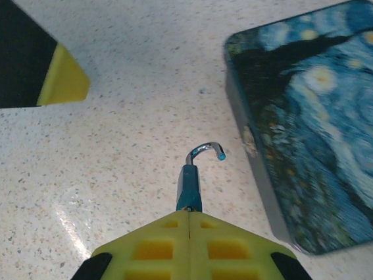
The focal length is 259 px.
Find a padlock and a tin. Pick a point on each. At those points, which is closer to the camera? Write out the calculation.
Padlock: at (190, 189), depth ≈ 10.3 cm
Tin: at (318, 120), depth ≈ 18.2 cm
Comparison: 10.3 < 18.2
Closer: padlock
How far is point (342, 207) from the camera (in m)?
0.163
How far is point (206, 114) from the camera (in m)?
0.274
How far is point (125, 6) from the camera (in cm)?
33.4
